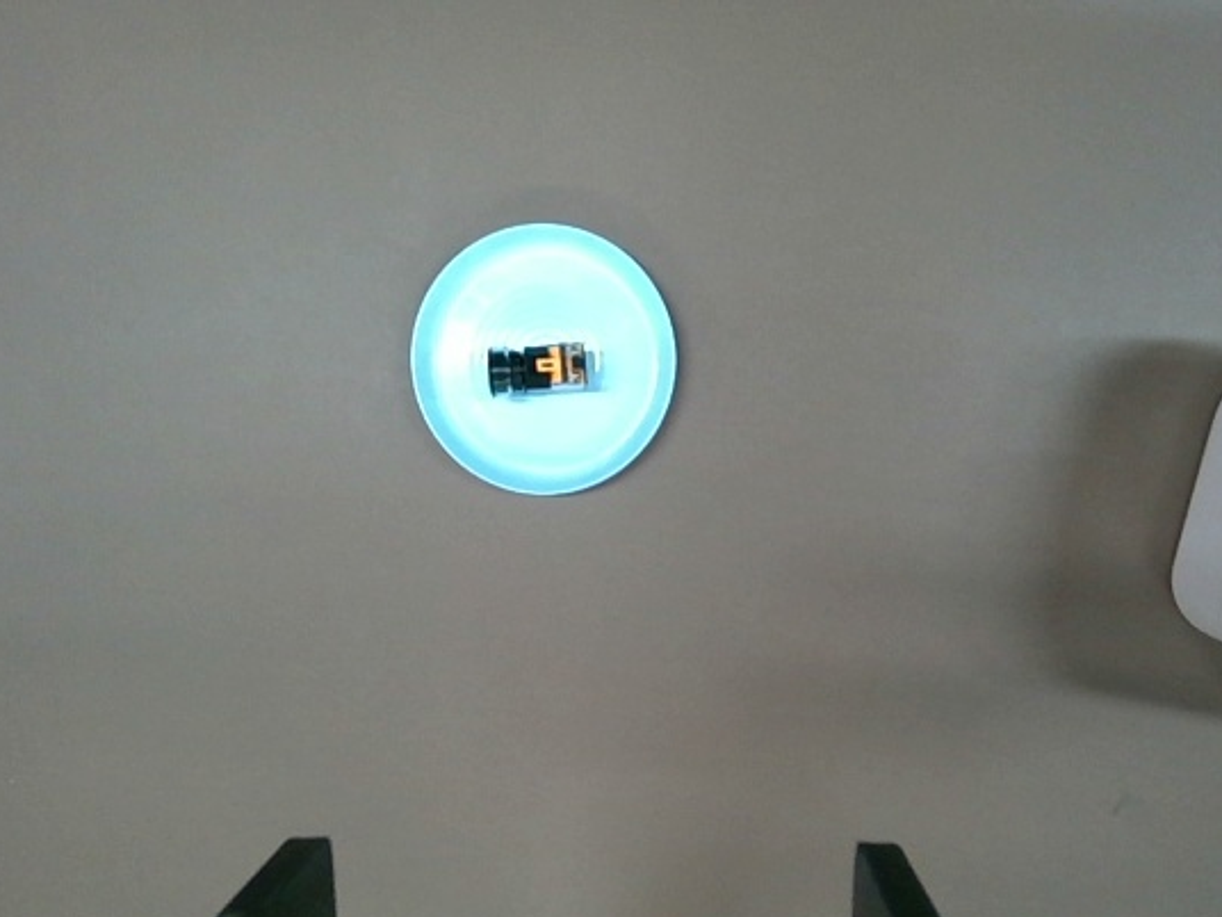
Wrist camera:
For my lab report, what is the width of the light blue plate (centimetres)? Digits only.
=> 18.3
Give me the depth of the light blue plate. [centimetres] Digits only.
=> 61.2
